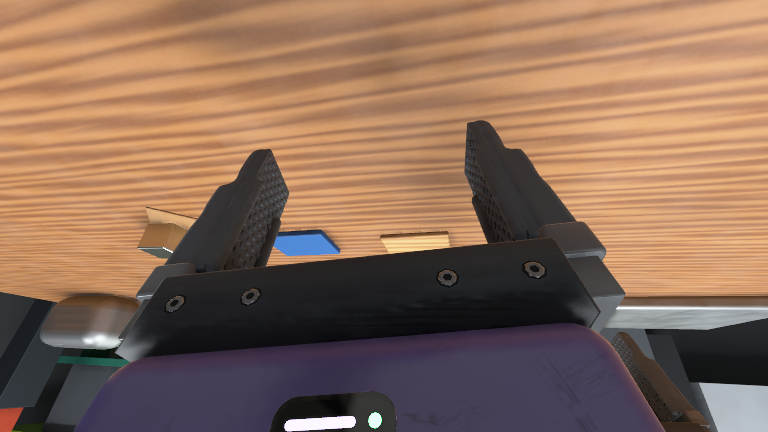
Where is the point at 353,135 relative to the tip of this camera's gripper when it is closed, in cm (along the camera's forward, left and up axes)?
(10.6, 2.0, 4.2)

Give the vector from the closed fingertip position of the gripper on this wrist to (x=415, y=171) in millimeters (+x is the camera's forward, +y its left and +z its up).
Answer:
(147, -38, 17)

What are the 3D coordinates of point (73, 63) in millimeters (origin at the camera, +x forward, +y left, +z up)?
(207, 218, 107)

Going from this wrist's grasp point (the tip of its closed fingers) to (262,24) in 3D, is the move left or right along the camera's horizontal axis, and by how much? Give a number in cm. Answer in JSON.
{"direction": "left", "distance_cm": 6.6}

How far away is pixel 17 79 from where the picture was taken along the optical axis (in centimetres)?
22.1

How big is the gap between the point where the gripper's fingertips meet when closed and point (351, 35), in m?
0.088

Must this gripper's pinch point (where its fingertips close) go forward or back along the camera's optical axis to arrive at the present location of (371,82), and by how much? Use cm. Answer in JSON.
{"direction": "forward", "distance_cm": 5.8}

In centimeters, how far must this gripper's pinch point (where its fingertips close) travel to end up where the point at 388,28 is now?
8.7

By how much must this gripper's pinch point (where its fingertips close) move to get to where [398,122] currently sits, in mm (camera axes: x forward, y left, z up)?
(90, -18, 48)

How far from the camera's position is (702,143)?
0.245 meters

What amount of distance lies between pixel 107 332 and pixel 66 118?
980mm

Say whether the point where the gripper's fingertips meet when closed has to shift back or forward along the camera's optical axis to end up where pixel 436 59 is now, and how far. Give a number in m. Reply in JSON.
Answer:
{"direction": "forward", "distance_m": 0.040}

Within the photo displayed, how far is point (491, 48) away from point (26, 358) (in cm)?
310.6

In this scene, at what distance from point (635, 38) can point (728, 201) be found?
281 mm

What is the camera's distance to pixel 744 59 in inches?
7.14

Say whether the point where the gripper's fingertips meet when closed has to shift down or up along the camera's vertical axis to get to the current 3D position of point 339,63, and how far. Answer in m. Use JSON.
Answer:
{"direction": "up", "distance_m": 0.073}

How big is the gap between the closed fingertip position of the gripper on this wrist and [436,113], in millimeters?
106

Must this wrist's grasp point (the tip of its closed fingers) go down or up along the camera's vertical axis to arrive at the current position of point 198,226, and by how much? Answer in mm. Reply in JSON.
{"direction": "down", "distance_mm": 32}

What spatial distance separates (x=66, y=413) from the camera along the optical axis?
2.211 metres

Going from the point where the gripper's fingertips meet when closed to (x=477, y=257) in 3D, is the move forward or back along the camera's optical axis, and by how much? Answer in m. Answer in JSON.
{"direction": "back", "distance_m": 0.086}
